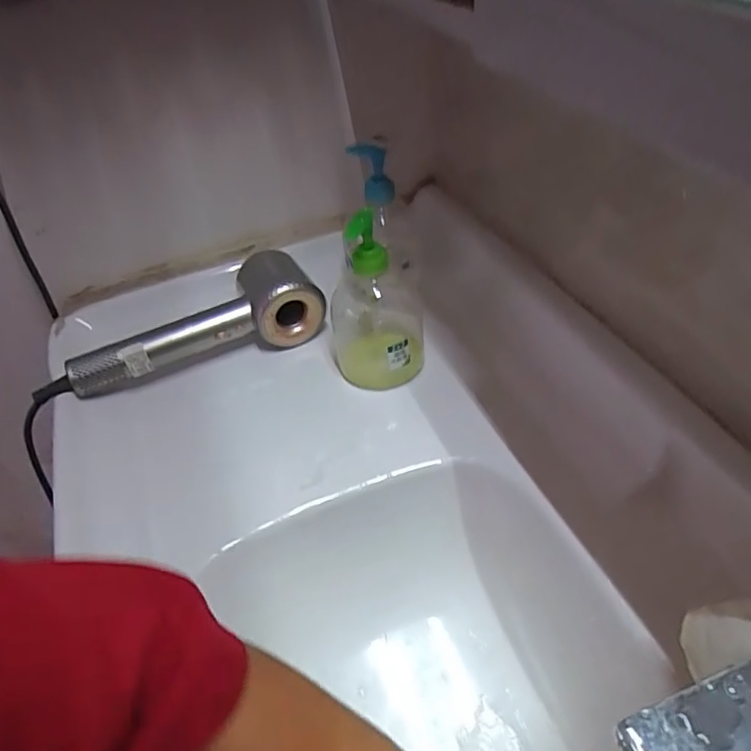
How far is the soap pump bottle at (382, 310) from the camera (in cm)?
52.4
